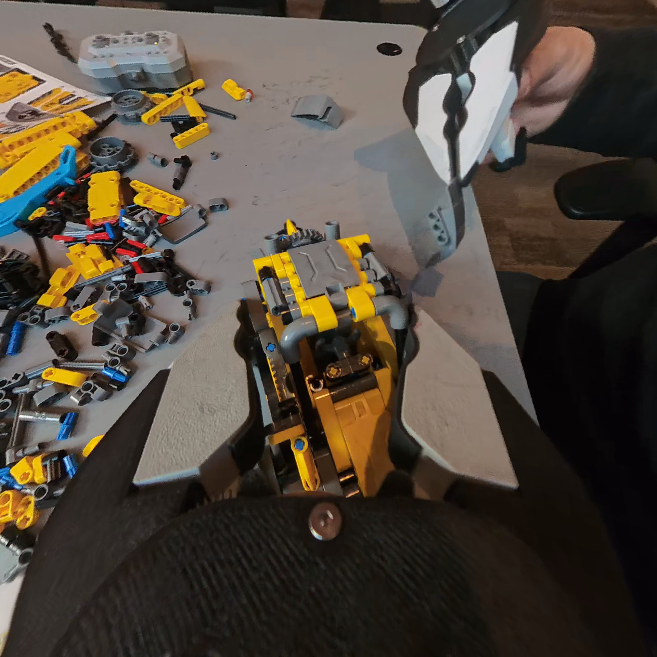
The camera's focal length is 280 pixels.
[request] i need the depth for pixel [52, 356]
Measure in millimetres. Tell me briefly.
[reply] Pixel [52, 356] lies at roughly 187 mm from the camera.
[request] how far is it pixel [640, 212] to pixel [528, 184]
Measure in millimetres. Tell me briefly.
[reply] Measured in 3D, the distance from pixel [640, 212] to pixel [528, 184] is 1237 mm.
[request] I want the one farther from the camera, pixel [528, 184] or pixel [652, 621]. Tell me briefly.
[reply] Comparing how far pixel [528, 184] and pixel [652, 621] are from the camera, the farther is pixel [528, 184].
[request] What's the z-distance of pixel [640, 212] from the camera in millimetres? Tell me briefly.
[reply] The estimated depth of pixel [640, 212] from the camera is 326 mm.
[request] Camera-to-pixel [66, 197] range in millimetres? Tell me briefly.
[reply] The estimated depth of pixel [66, 197] from the camera is 237 mm.
